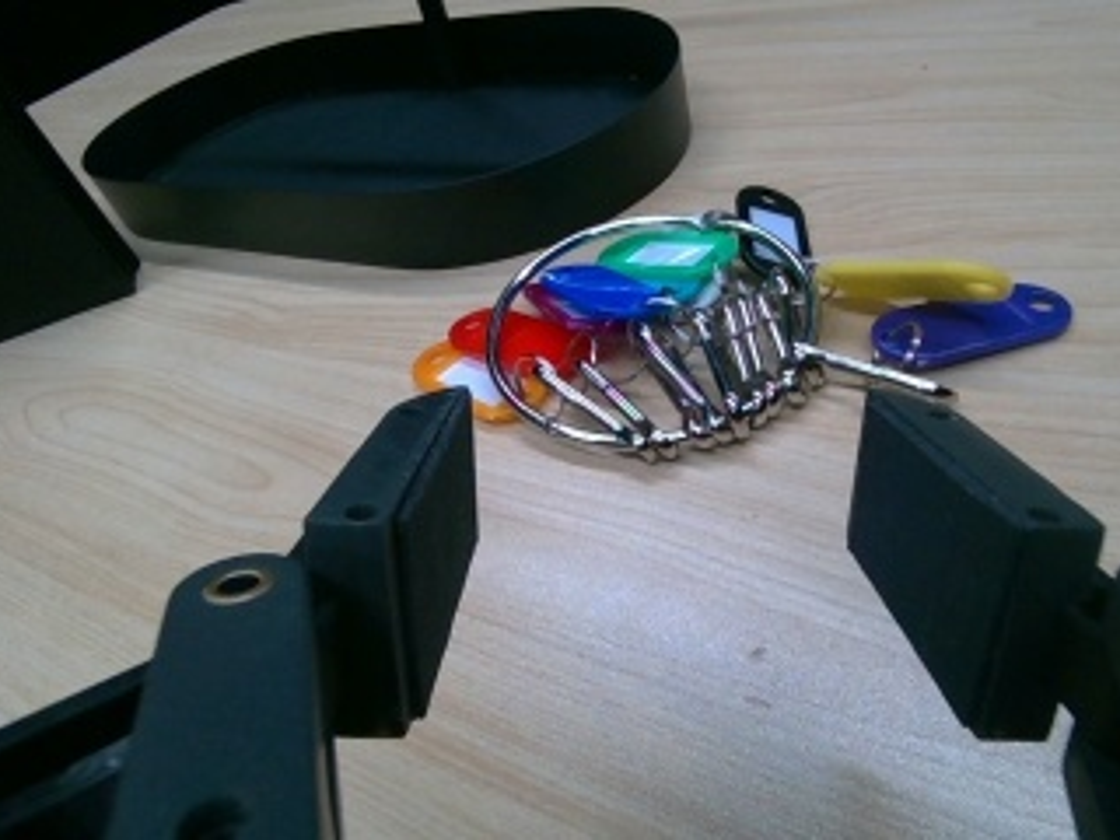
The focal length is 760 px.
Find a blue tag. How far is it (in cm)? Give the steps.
Position in the image: (932, 334)
Edge pixels: (877, 346), (1069, 307)
Size in pixels = sqrt((1069 - 877)^2 + (346 - 307)^2) = 196 px
Actual size ≈ 4.6 cm
Depth = focal length * actual size / size in pixels = 760 * 4.6 / 196 = 17.8 cm
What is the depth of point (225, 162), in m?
0.38
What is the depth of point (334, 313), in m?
0.26
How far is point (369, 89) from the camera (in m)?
0.41
